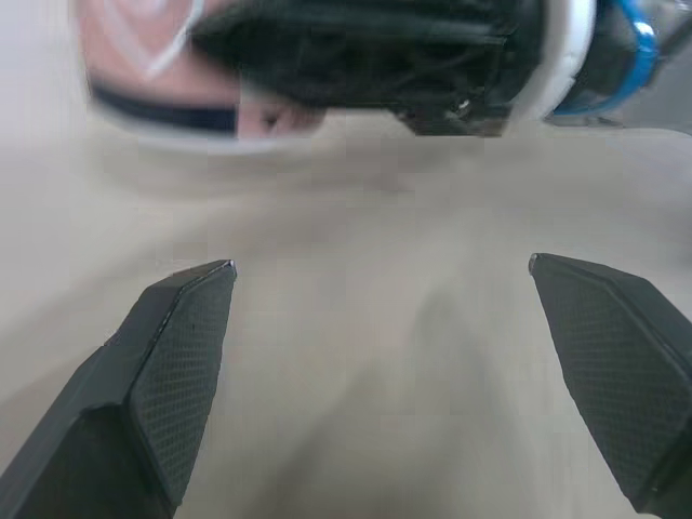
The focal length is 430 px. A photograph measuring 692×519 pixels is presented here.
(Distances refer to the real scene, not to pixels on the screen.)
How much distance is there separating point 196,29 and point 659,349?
0.11 meters

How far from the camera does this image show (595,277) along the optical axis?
7.8 centimetres

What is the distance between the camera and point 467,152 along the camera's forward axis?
0.23m

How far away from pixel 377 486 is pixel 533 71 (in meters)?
0.12

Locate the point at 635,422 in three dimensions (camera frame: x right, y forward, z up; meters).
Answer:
(0.045, 0.066, -0.026)

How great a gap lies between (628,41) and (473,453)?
0.13 meters

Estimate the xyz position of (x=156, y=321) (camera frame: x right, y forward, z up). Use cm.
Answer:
(-3.0, 6.7, -1.0)

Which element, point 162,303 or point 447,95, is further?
point 447,95

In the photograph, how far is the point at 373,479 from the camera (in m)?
0.10

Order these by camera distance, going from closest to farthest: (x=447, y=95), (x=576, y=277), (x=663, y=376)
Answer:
(x=663, y=376) < (x=576, y=277) < (x=447, y=95)

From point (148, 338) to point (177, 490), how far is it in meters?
0.03

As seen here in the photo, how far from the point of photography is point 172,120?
0.12 metres

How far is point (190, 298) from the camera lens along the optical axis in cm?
7.5

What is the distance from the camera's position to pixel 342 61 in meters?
0.10

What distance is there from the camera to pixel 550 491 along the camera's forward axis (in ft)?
0.32

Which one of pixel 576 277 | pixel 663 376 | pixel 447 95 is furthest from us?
pixel 447 95

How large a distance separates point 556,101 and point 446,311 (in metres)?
0.08

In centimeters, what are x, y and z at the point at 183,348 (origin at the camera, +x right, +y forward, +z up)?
(-2.8, 7.1, -1.5)

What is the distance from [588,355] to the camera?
78 millimetres

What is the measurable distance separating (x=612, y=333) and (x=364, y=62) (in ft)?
0.25

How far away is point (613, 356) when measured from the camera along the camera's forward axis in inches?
2.80

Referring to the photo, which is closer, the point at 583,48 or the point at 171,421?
the point at 171,421
